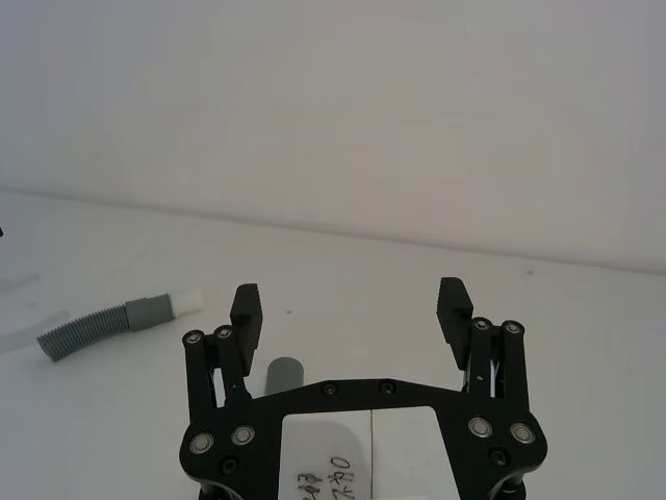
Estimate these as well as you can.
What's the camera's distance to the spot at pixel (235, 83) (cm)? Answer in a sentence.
It's 46.5 cm away.

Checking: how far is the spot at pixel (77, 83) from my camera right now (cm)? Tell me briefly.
Roughly 50.6 cm from the viewpoint.

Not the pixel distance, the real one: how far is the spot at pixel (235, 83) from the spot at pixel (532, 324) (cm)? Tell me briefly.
Best guess: 40.3 cm.

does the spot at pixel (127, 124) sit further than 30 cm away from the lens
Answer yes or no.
yes

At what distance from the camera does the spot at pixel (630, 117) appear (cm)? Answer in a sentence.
It's 39.8 cm away.

